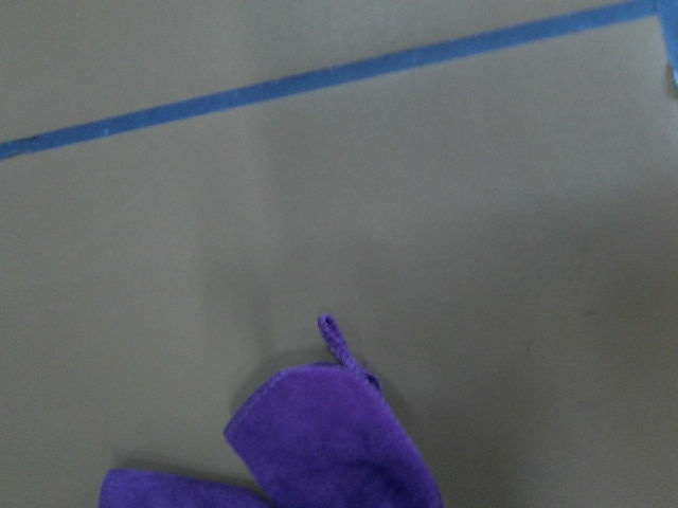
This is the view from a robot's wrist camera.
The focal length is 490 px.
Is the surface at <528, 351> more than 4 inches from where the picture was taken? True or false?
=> True
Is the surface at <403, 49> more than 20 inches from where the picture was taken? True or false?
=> False
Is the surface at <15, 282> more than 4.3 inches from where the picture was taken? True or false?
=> True
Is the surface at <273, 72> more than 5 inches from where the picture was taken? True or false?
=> True
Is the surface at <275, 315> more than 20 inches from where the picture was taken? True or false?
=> False
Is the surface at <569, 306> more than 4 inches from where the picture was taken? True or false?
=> True
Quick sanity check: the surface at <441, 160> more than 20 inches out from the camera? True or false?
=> False
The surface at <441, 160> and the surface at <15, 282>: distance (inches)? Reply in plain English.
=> It's about 9.4 inches.
